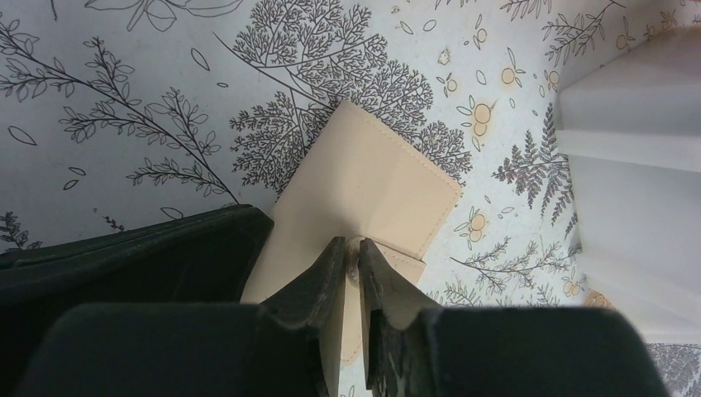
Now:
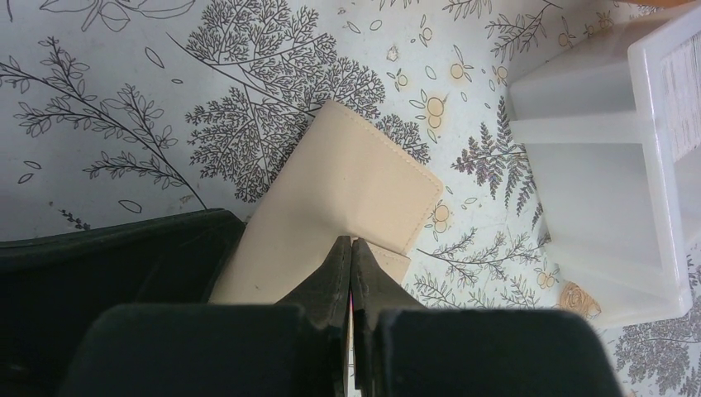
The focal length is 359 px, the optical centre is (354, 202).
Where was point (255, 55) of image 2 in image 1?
[304, 57]
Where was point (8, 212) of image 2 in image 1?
[54, 219]
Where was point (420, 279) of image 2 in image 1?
[450, 287]
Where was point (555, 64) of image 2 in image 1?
[612, 72]
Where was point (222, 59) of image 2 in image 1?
[269, 62]
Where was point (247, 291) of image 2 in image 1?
hidden
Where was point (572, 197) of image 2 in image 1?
[613, 213]
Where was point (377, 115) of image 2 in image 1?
[423, 122]
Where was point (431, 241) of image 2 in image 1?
[464, 249]
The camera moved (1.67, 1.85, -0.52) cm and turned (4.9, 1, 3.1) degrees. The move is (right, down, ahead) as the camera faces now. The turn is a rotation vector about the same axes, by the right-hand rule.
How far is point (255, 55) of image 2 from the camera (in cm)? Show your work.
Same point in image 1: (304, 57)
Lens distortion: small
With the camera's turn undone = (304, 57) rotated by (-4.9, -1, -3.1) degrees = (292, 94)
Disparity in y = 94 - 55 = 39 px
Pixels from centre = 94 - 202 = -108 px
Depth = (focal length · move down - pixels from centre · move ahead) / disparity = (359 · 1.85 - (-108) · (-0.52)) / 39 = (664.15 - 56.16) / 39 = 607.99 / 39 = 15.6 cm
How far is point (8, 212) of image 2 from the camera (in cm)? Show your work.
Same point in image 1: (54, 219)
Lens distortion: small
With the camera's turn undone = (54, 219) rotated by (-4.9, -1, -3.1) degrees = (42, 267)
Disparity in y = 267 - 212 = 55 px
Pixels from centre = 267 - 202 = 65 px
Depth = (focal length · move down - pixels from centre · move ahead) / disparity = (359 · 1.85 - 65 · (-0.52)) / 55 = (664.15 - (-33.8)) / 55 = 697.95 / 55 = 12.7 cm
